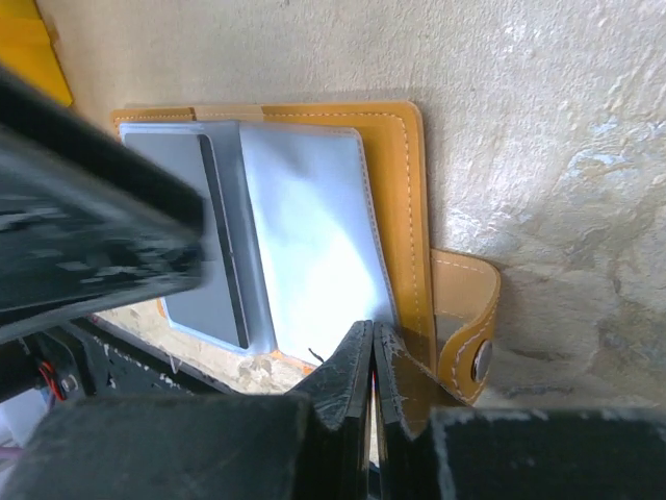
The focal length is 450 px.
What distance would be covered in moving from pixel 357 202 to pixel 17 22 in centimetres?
19.7

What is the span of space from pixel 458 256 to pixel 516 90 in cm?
4.6

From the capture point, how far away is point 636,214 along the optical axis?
3.66 inches

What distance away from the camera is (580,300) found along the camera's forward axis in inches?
4.23

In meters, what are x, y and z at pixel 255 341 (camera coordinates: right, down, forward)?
(-0.031, 0.037, 0.189)

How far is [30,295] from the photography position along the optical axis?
0.101 meters

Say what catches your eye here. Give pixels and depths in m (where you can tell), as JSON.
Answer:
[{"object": "snap strap", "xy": [466, 311]}, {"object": "shiny clear sleeve", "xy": [310, 241]}, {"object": "grey credit card", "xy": [186, 167], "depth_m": 0.170}]

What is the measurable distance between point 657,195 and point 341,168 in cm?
8.1

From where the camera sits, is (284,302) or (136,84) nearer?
(284,302)

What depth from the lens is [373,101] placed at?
0.129 metres

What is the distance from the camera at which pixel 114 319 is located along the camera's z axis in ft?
1.026

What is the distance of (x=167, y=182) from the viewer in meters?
0.124

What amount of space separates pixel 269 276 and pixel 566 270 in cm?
10.7

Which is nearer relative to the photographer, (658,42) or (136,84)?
(658,42)

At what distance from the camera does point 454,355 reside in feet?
0.363

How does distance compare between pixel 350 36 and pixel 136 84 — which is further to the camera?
pixel 136 84

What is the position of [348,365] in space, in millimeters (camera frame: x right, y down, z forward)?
(4, 26, 100)

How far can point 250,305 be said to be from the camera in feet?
0.599
